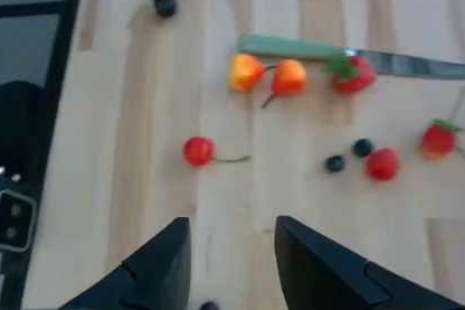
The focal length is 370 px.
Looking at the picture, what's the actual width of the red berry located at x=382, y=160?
2.4 cm
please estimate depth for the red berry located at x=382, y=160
27.8 cm
